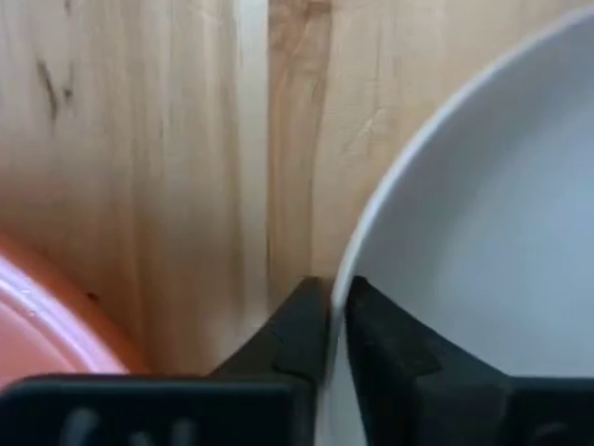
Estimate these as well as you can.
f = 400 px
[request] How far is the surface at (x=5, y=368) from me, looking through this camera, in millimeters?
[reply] 98 mm
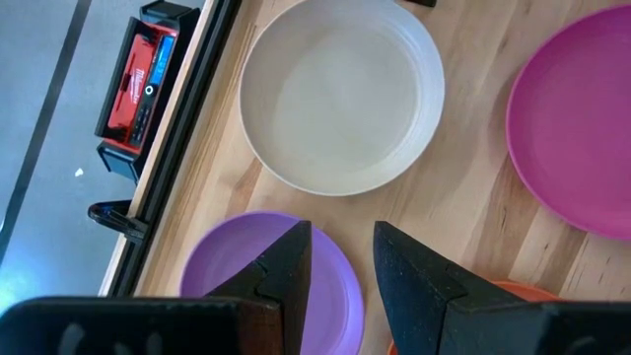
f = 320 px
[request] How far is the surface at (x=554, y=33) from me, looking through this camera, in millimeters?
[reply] 272 mm
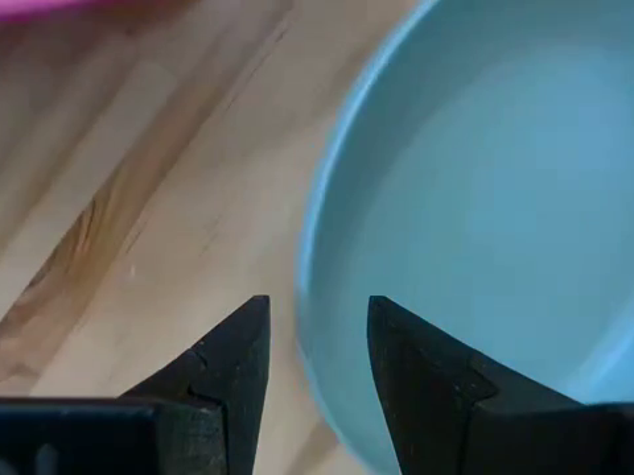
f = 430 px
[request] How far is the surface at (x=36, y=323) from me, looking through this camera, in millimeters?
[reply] 103 mm
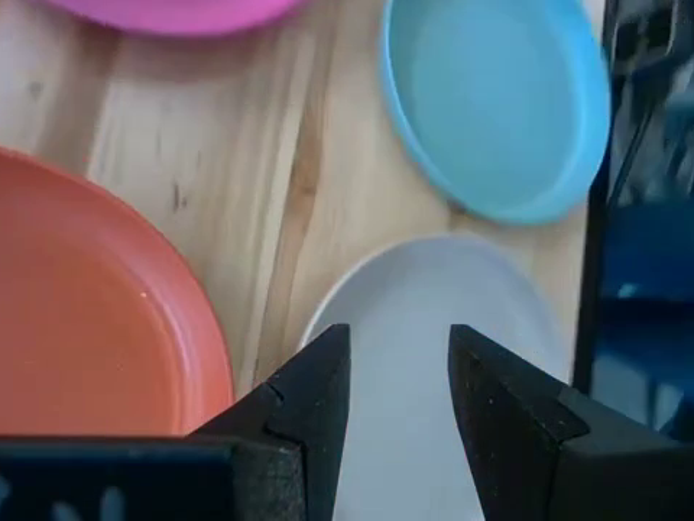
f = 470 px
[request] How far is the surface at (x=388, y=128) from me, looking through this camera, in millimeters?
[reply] 270 mm
